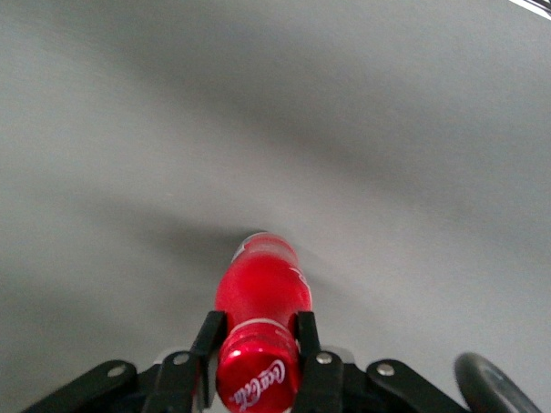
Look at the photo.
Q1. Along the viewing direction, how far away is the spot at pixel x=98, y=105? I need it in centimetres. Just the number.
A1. 31.1

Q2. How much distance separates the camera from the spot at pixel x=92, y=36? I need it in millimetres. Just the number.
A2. 308

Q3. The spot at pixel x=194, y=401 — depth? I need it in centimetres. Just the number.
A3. 10.2

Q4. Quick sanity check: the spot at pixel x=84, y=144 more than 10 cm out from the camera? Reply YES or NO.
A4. YES

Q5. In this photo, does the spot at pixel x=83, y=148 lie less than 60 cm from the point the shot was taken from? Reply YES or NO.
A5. YES

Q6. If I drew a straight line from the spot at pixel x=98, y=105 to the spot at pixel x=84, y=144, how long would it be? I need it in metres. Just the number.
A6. 0.037

